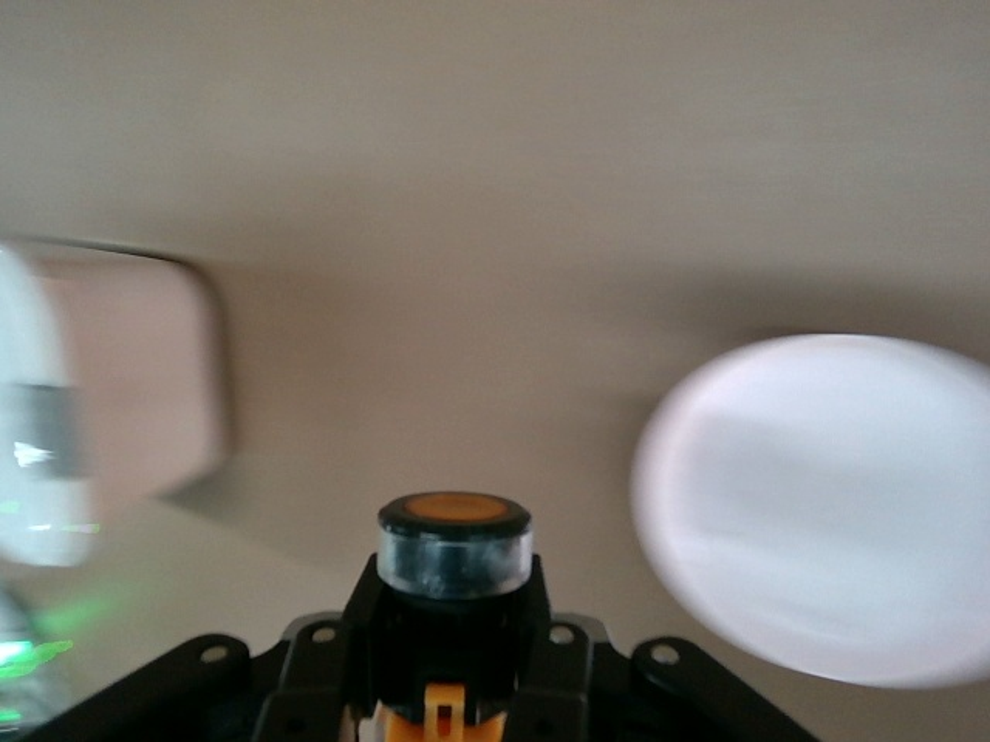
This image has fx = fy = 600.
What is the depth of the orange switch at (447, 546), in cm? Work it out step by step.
Real size ≈ 3.5 cm
Opposite edges: (379, 546), (532, 546)
Size in pixels = 532 − 379 = 153 px
Depth = focal length × real size ÷ size in pixels = 600 × 3.5 ÷ 153 = 13.7 cm
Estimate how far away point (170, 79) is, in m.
0.481
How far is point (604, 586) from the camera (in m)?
0.392
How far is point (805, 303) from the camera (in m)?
0.300
